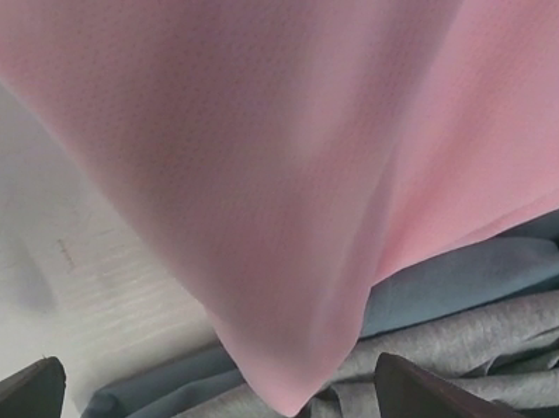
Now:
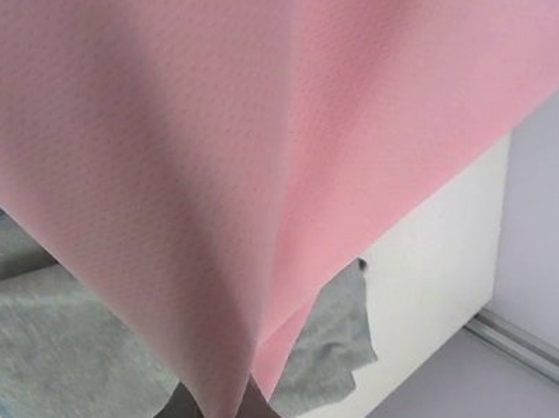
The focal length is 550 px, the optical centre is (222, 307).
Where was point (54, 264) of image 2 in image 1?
out of view
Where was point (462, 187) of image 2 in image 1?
out of view
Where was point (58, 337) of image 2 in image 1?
out of view
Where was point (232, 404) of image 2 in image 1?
on the gripper
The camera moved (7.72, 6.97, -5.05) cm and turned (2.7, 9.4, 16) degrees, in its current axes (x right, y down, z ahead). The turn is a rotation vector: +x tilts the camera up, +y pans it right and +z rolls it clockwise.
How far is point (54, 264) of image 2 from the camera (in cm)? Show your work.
Match in image 1: out of view, so can't triangulate
Estimated depth ≈ 23.6 cm
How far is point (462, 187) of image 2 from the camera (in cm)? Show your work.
Match in image 1: out of view, so can't triangulate
Estimated depth ≈ 48.1 cm
